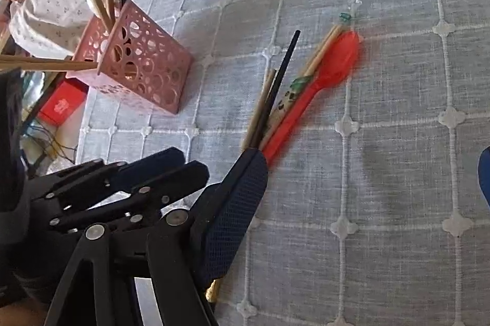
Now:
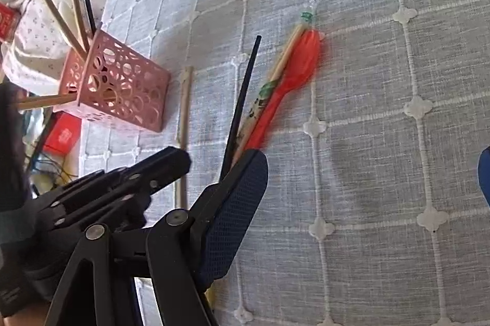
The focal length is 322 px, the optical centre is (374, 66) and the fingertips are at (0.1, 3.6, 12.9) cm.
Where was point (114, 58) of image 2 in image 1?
[139, 32]
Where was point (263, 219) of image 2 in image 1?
[282, 213]
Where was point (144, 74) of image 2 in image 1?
[167, 53]
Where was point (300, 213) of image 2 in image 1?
[323, 210]
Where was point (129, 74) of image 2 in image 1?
[153, 51]
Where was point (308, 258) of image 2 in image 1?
[326, 255]
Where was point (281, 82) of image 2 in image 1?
[314, 79]
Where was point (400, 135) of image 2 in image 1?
[432, 143]
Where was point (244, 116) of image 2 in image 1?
[274, 107]
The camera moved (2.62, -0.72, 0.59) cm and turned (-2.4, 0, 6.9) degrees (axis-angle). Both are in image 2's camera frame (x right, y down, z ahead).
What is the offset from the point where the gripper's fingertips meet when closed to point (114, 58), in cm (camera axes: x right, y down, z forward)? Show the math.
In image 1: (139, 32)
Lens distortion: too large to triangulate
Depth ≈ 21.4 cm
Right of the camera ≈ -22.8 cm
Down from the camera ≈ -0.7 cm
From the fingertips = (right, down, depth) − fingertips = (-22.8, -0.7, 21.4) − (0.1, 3.6, 12.9) = (-22.9, -4.3, 8.5) cm
Between the fingers? no
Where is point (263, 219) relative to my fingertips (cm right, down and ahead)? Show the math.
In image 1: (282, 213)
Lens distortion: too large to triangulate
Depth ≈ 19.6 cm
Right of the camera ≈ -7.7 cm
Down from the camera ≈ 10.6 cm
From the fingertips = (right, down, depth) − fingertips = (-7.7, 10.6, 19.6) − (0.1, 3.6, 12.9) = (-7.8, 7.0, 6.7) cm
Between the fingers? no
